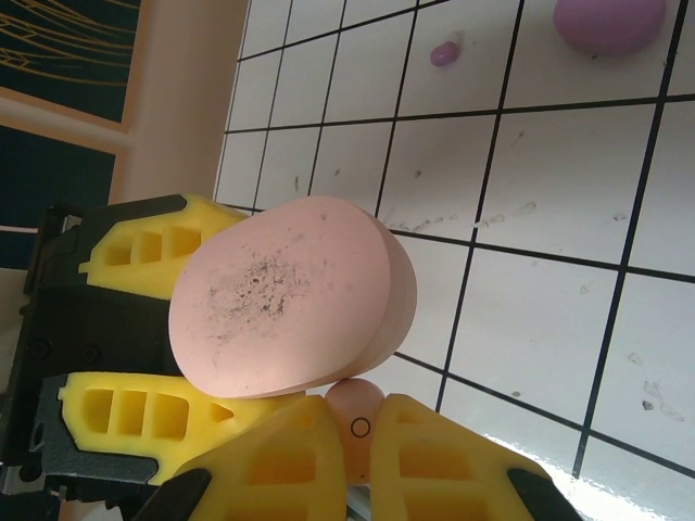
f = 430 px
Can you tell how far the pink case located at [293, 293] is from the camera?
86 millimeters

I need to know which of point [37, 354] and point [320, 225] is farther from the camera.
point [37, 354]

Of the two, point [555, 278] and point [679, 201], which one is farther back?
point [555, 278]

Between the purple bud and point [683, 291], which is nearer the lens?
point [683, 291]

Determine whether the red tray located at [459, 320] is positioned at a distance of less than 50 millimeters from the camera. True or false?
I can't answer that: there isn't a red tray in the photo.

